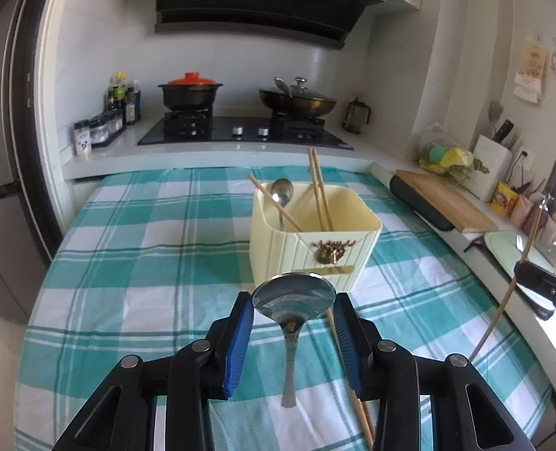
camera range gap the surface at 443,211 over the surface at 314,295: 40.9 cm.
camera range gap the surface at 130,140 over the surface at 357,358: 63.0 cm.
camera range gap the surface at 148,120 over the surface at 279,91: 15.5 cm.
measured depth of the surface at 250,129: 88.3 cm.
